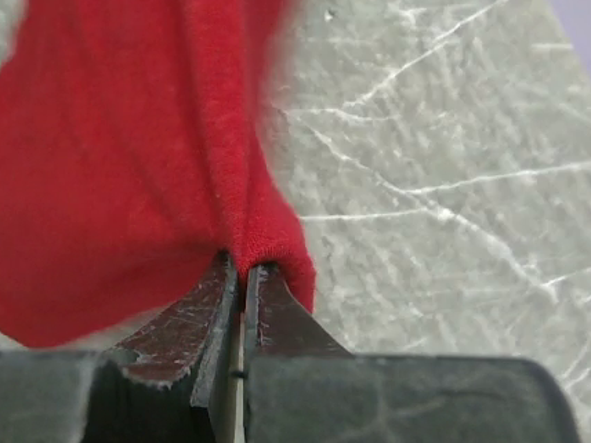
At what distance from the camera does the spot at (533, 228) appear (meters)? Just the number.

0.583

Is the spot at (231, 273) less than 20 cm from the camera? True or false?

True

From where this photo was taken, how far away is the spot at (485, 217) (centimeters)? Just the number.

56.5

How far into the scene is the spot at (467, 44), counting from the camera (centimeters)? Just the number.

60.2

